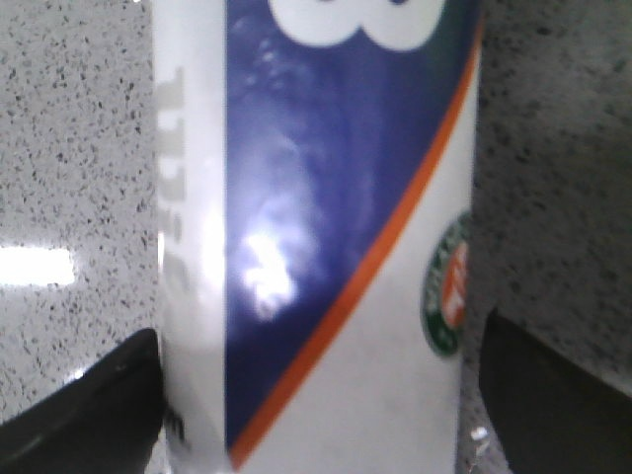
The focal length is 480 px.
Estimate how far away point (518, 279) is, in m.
0.136
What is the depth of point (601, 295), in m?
0.131
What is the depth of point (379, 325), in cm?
8.2
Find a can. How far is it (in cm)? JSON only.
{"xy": [317, 118], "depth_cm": 7.4}
